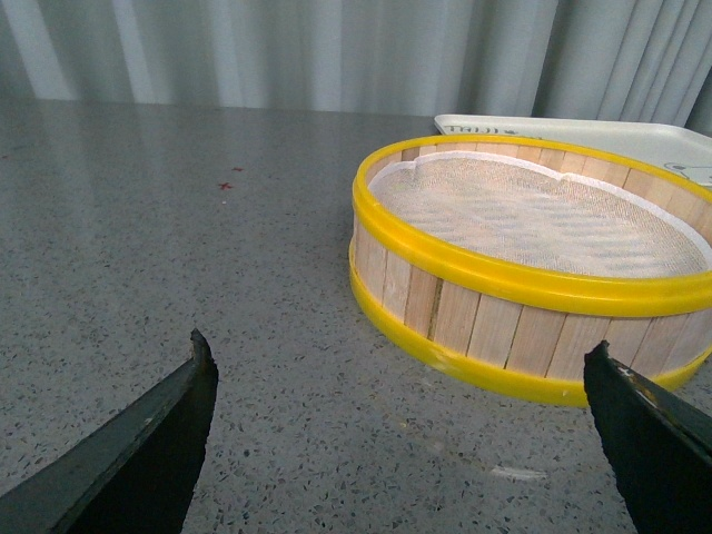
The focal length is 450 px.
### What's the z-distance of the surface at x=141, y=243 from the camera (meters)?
0.320 m

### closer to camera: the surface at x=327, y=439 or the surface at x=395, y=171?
The surface at x=327, y=439

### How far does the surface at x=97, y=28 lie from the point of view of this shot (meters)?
0.663 m

